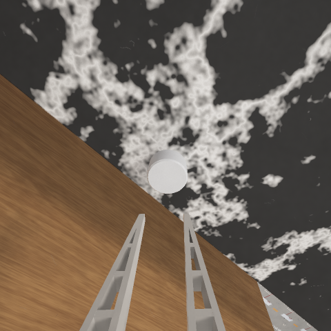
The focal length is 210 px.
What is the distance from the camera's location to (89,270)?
1.207ft

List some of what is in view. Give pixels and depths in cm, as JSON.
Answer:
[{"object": "cylinder", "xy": [167, 171], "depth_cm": 16.9}]

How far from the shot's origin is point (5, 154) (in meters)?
0.395

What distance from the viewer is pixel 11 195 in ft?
1.163

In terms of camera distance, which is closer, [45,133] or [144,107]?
[144,107]

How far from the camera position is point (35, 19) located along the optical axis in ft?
0.468

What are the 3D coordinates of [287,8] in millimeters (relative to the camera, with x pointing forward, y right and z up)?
(131, 79, 102)

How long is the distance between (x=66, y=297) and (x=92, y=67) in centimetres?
32.1

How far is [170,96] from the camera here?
6.34 inches

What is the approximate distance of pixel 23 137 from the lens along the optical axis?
1.468 feet

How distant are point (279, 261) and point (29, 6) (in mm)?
331

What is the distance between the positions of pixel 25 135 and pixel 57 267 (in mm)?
280

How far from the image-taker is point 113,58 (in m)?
0.151

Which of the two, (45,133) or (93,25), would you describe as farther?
(45,133)

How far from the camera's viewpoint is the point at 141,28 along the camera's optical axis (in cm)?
14.1

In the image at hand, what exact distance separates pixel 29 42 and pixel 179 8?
0.103m

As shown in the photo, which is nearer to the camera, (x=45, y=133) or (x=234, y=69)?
(x=234, y=69)

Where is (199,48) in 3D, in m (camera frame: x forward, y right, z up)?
(0.144, 0.024, 0.082)
